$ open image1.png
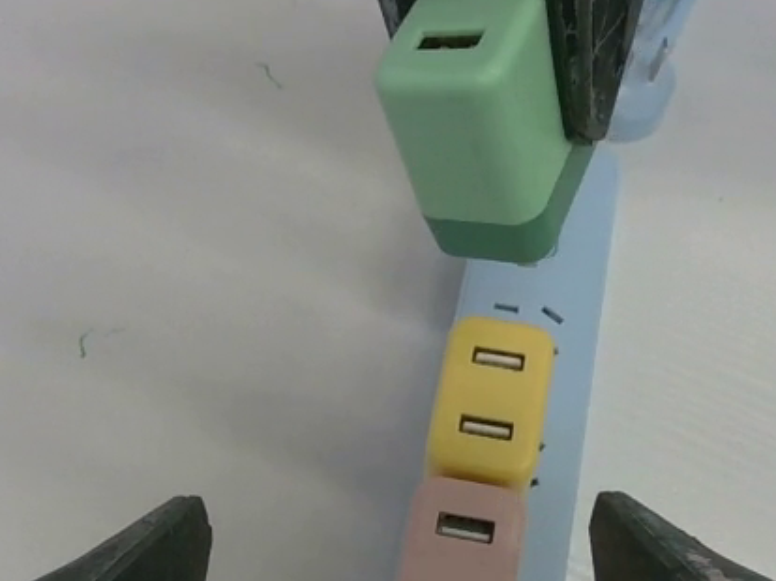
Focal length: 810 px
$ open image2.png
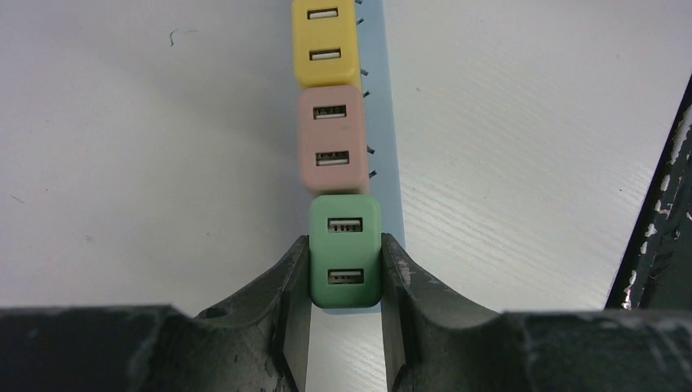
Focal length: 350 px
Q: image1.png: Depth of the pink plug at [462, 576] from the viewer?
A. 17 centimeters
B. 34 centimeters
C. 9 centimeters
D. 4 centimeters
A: A
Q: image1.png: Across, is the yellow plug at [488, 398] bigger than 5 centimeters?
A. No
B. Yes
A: A
